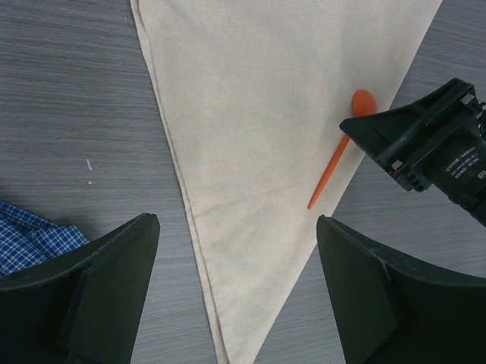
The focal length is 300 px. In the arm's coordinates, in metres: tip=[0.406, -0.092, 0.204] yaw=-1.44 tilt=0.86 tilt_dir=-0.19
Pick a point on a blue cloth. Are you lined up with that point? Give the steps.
Blue cloth: at (33, 240)
Where the gripper would land, going straight down: (177, 187)
Offset right in the picture ≈ -0.130 m
Offset up in the picture ≈ -0.041 m
Picture right, in the arm's axes = (cos(yaw), sin(yaw)) = (cos(-1.44), sin(-1.44)) = (0.130, -0.991)
Picture up, in the arm's axes = (-sin(yaw), cos(yaw)) = (0.991, 0.130)
Move = offset right × picture right + offset up × picture up = -0.130 × (0.130, -0.991) + (-0.041) × (0.991, 0.130) = (-0.058, 0.123) m
Target = tip + move = (0.406, -0.092) + (-0.058, 0.123) = (0.348, 0.031) m
Distance to move = √((-0.058)² + 0.123²) = 0.136 m
Lined up (within 0.02 m)? 0.136 ≥ 0.02, so no
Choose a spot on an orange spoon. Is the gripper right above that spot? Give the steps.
Orange spoon: at (363, 102)
Where the gripper would land, going straight down: (177, 187)
Offset right in the picture ≈ 0.238 m
Offset up in the picture ≈ 0.106 m
Picture right, in the arm's axes = (cos(yaw), sin(yaw)) = (cos(-1.44), sin(-1.44)) = (0.130, -0.991)
Picture up, in the arm's axes = (-sin(yaw), cos(yaw)) = (0.991, 0.130)
Move = offset right × picture right + offset up × picture up = 0.238 × (0.130, -0.991) + 0.106 × (0.991, 0.130) = (0.136, -0.222) m
Target = tip + move = (0.406, -0.092) + (0.136, -0.222) = (0.542, -0.314) m
Distance to move = √(0.136² + (-0.222)²) = 0.260 m
Lined up (within 0.02 m)? 0.260 ≥ 0.02, so no
